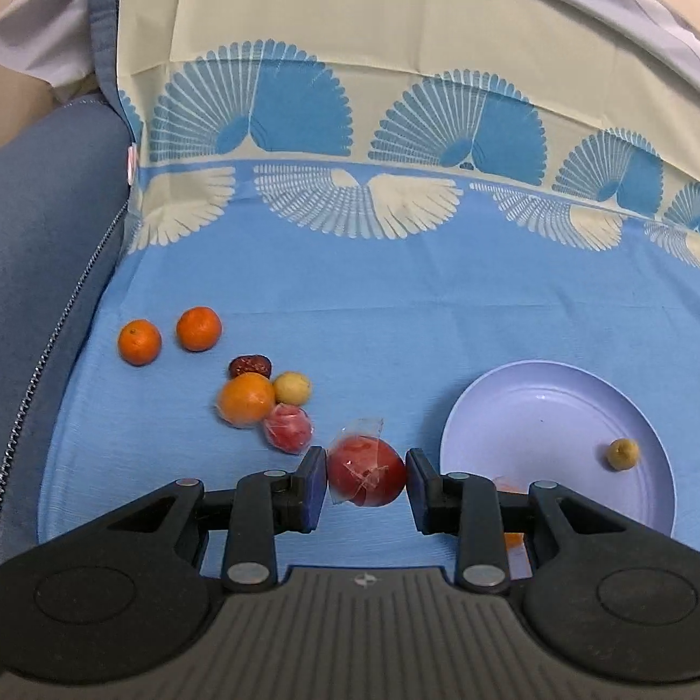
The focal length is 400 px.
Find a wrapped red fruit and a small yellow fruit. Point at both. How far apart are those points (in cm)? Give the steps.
Wrapped red fruit: pixel (289, 428), depth ≈ 26.0 cm
Small yellow fruit: pixel (623, 454), depth ≈ 26.5 cm
Offset in the image plane ≈ 25.5 cm
Depth offset = 26.5 - 26.0 = 0.5 cm
Total distance = √(offset in the image plane² + depth offset²) = √(25.5² + 0.5²) = 25.5 cm
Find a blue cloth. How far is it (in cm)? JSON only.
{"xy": [380, 302], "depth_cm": 37.9}
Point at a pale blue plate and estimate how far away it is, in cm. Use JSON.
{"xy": [515, 399], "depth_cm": 31.2}
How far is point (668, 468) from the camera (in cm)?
25.0
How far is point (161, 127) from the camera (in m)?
0.396
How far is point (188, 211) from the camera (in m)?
0.456
